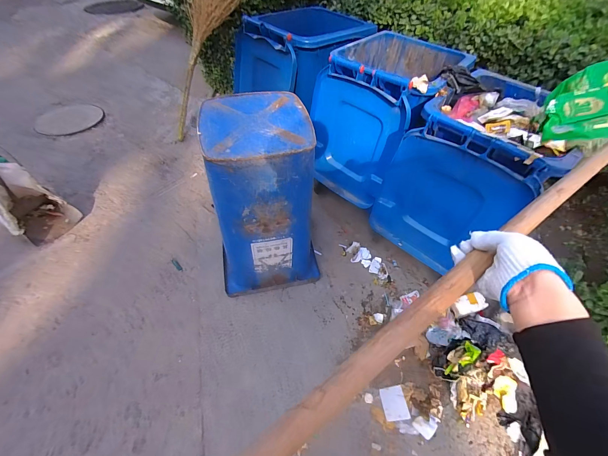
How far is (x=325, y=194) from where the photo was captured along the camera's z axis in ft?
6.92

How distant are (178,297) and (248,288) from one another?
428 millimetres

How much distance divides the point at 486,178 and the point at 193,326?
1.59 metres

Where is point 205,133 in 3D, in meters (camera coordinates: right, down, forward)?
(-0.369, -0.355, 1.031)

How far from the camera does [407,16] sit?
178.1 cm

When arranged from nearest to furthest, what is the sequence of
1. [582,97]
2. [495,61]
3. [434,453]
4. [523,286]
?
[523,286] < [582,97] < [434,453] < [495,61]

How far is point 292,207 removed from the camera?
1.21 m

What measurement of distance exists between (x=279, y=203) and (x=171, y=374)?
1033mm

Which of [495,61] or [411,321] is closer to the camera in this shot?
[411,321]

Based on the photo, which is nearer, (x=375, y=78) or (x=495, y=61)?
(x=375, y=78)

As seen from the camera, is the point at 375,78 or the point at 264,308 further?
the point at 264,308

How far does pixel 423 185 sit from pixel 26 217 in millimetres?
2573

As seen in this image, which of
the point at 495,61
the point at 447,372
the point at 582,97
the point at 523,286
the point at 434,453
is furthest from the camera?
the point at 495,61

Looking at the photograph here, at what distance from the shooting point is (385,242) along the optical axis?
1.88m

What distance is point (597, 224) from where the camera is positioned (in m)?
1.98

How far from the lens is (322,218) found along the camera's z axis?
2.09 meters

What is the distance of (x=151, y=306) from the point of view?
5.263 ft

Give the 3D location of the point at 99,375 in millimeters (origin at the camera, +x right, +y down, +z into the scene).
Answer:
(-1011, 727, 1355)

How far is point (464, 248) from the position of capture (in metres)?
0.42

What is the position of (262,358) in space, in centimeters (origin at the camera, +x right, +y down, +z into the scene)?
(-22.1, 68.9, 144.9)

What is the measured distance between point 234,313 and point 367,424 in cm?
87.9

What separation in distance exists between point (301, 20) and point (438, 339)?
6.943ft

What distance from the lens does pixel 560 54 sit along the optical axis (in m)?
1.45
